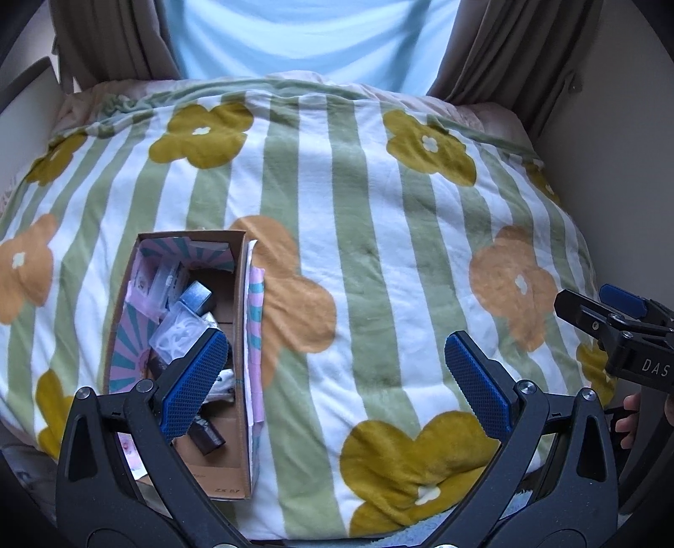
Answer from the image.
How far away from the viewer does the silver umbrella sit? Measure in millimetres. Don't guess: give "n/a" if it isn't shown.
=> n/a
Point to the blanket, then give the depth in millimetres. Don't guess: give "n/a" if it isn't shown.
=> [362, 261], 458 millimeters
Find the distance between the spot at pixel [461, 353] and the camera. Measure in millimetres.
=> About 93 millimeters.
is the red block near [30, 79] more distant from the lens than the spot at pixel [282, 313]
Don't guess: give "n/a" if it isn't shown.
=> n/a
